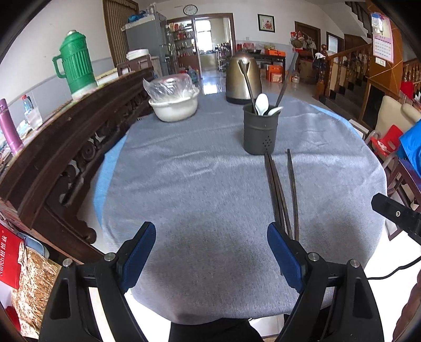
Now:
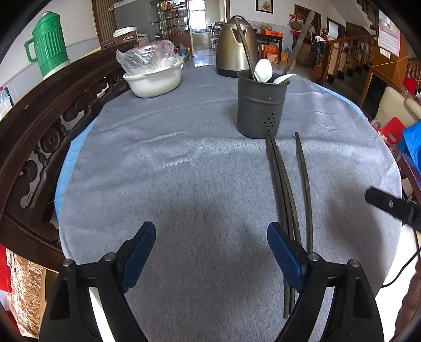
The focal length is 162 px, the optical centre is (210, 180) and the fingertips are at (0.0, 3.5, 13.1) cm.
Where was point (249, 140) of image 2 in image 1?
[252, 156]
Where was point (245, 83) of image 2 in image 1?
[248, 115]
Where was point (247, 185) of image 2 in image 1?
[251, 186]
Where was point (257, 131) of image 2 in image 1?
[258, 150]
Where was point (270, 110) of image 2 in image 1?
[266, 134]
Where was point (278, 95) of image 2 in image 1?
[271, 123]
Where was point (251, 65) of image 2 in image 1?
[253, 99]
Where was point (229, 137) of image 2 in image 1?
[238, 155]
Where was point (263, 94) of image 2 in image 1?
[260, 123]
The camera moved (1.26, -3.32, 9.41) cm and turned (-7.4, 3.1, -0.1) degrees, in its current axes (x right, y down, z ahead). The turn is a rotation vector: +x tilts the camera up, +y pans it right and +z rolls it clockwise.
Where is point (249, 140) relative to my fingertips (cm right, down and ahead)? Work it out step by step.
Same point in image 1: (252, 156)
Lens distortion: small
With the camera's turn undone = (252, 156) rotated by (7.4, -3.1, 0.1) degrees = (244, 135)
Disparity in x = 244 - 249 = -5 px, too small to triangulate
Depth by eye: about 24.8 cm
Right of the camera: about 6.3 cm
Down from the camera: about -6.4 cm
Offset = (right, down, depth) - fingertips = (6.3, -6.4, 24.8) - (0.0, 3.5, 13.1) = (6.3, -9.9, 11.7) cm
Would closing now pinch that exact spot? no
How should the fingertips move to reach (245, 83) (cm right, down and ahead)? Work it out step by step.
Same point in image 1: (248, 115)
Lens distortion: too large to triangulate
Depth by eye: about 19.0 cm
Right of the camera: about 4.9 cm
Down from the camera: about -13.4 cm
Offset = (right, down, depth) - fingertips = (4.9, -13.4, 19.0) - (0.0, 3.5, 13.1) = (4.9, -16.9, 5.9) cm
Would closing now pinch that exact spot? no
